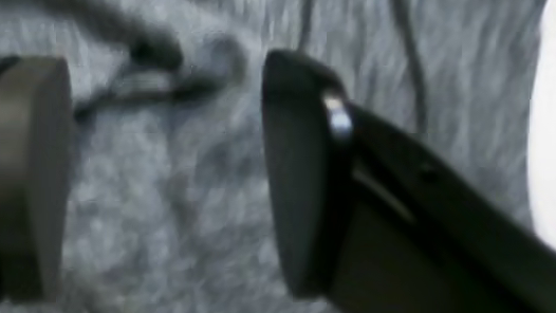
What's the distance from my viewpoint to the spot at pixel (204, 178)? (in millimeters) Approximately 201 mm.
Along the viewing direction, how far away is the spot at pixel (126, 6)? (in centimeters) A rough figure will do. Looks like 22 cm.
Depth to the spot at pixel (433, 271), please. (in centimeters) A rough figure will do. Maybe 7 cm.
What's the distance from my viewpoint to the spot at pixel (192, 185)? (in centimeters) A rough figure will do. Around 20 cm.
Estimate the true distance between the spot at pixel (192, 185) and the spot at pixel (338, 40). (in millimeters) Looks like 75 mm.
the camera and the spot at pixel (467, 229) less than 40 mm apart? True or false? false
